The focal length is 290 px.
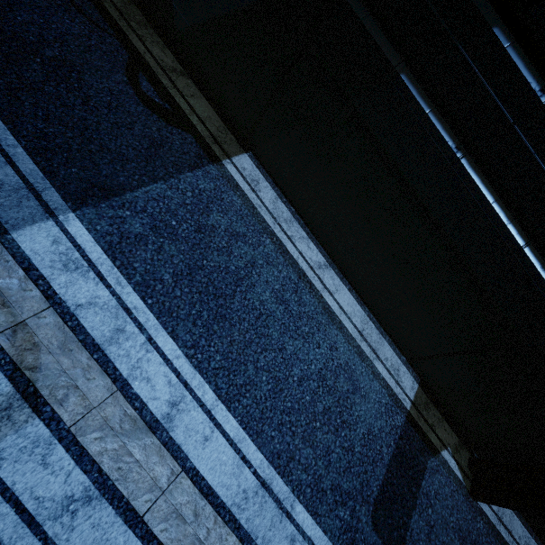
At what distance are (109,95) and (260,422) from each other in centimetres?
582

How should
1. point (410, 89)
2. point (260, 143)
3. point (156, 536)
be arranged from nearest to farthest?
point (156, 536) < point (410, 89) < point (260, 143)

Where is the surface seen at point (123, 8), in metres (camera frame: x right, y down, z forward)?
(-2.97, -5.30, 5.76)

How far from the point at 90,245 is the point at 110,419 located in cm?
219

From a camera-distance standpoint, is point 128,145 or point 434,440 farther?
point 434,440

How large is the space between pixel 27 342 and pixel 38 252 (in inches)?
43.2

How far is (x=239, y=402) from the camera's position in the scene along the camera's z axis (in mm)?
4190

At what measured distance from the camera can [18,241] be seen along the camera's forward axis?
11.6 feet

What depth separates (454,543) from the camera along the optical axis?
5.33 metres

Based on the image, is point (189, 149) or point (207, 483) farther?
point (189, 149)

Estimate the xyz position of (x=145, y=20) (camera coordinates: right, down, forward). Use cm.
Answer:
(-263, -524, 596)

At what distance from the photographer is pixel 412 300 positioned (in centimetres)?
560

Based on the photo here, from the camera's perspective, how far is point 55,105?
4.32 metres

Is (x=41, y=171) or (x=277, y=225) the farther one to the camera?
(x=277, y=225)

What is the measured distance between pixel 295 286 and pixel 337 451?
284 cm

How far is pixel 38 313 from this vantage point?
334 cm

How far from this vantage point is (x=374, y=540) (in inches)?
178

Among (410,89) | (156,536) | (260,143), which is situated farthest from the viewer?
(260,143)

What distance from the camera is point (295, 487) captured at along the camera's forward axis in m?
4.17

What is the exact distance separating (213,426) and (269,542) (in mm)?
1632

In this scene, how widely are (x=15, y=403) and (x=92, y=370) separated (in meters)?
0.69

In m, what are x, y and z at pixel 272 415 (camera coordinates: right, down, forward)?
(0.00, 2.16, 4.38)

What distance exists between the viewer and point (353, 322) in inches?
237
